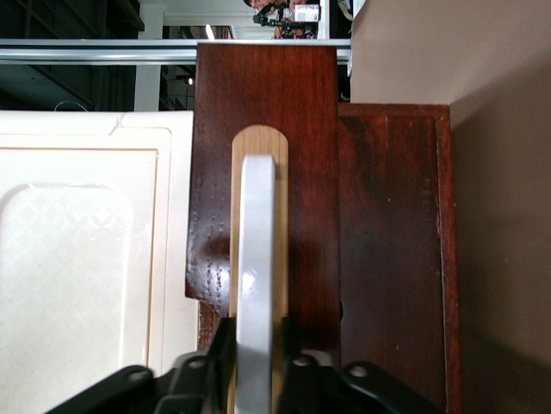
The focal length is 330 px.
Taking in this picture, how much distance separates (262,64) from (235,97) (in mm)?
24

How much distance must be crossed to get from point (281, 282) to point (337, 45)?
2.332 ft

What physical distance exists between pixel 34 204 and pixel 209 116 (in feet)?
0.679

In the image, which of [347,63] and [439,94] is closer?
[439,94]

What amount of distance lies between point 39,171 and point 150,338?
0.567ft

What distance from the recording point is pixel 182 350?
0.270 metres

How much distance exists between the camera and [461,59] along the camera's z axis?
25.7 cm

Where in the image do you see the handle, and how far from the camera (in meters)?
(256,284), 0.139 meters

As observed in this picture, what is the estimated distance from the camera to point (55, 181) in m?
0.286

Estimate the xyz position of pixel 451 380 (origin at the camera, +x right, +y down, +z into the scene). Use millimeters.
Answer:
(134, 130, 256)

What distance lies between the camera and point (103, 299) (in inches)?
10.93

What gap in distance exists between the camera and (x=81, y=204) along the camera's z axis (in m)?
0.284

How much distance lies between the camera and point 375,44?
1.689 ft

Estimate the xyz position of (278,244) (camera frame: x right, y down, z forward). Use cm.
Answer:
(0.0, 1.6, 16.0)

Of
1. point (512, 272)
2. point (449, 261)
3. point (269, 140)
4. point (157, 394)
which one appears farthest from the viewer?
point (449, 261)

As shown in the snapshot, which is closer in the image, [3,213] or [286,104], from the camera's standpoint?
[286,104]

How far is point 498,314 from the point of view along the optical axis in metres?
0.209

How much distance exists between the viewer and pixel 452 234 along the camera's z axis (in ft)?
0.875
